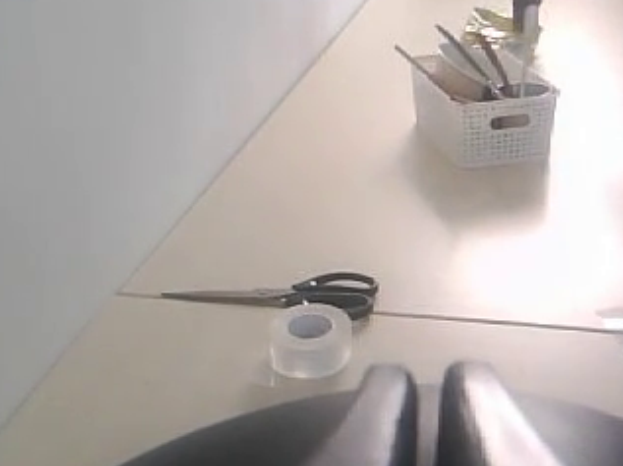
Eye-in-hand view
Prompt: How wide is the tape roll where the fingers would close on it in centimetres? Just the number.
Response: 6.1

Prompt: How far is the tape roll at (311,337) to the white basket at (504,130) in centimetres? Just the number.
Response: 37.2

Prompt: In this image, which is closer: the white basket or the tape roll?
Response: tape roll

